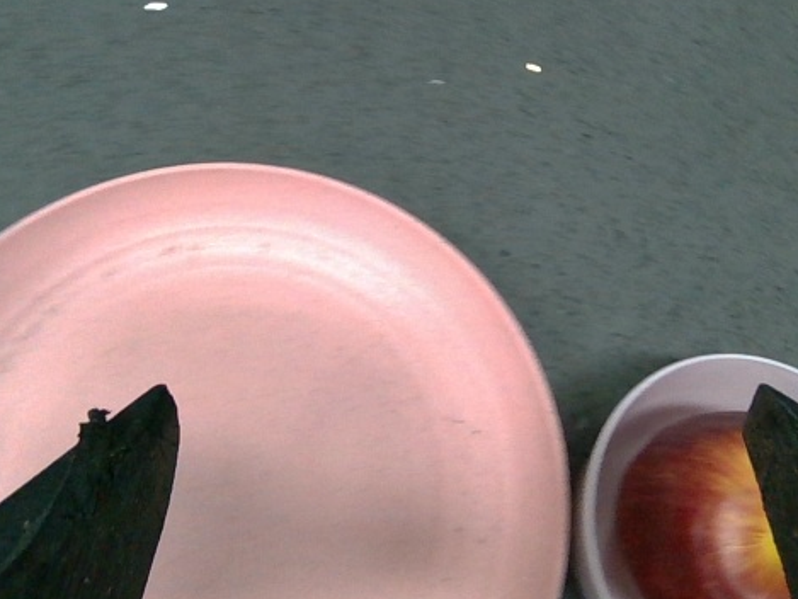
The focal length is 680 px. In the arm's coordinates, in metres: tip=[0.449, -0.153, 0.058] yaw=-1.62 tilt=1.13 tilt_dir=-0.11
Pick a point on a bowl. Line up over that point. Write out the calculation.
Bowl: at (708, 383)
Spot straight below the gripper: (358, 591)
Gap right in the image: about 0.122 m
Gap up in the image: about 0.069 m
Image right, in the arm's axes = (cos(yaw), sin(yaw)) = (cos(-1.62), sin(-1.62)) = (-0.049, -0.999)
Image up, in the arm's axes = (-sin(yaw), cos(yaw)) = (0.999, -0.049)
Move = gap right * image right + gap up * image up = 0.122 * (-0.049, -0.999) + 0.069 * (0.999, -0.049) = (0.063, -0.125) m
New position = tip + move = (0.449, -0.153) + (0.063, -0.125) = (0.512, -0.278) m
Length of the move = sqrt(0.063^2 + (-0.125)^2) = 0.140 m
Lined up already (within 0.02 m)? 0.140 >= 0.02, so no
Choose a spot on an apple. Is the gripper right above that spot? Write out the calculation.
Apple: at (693, 531)
Spot straight below the gripper: (358, 591)
Gap right in the image: about 0.089 m
Gap up in the image: about 0.009 m
Image right, in the arm's axes = (cos(yaw), sin(yaw)) = (cos(-1.62), sin(-1.62)) = (-0.049, -0.999)
Image up, in the arm's axes = (-sin(yaw), cos(yaw)) = (0.999, -0.049)
Move = gap right * image right + gap up * image up = 0.089 * (-0.049, -0.999) + 0.009 * (0.999, -0.049) = (0.005, -0.089) m
New position = tip + move = (0.449, -0.153) + (0.005, -0.089) = (0.454, -0.242) m
Length of the move = sqrt(0.005^2 + (-0.089)^2) = 0.089 m
Lined up (within 0.02 m)? 0.089 >= 0.02, so no
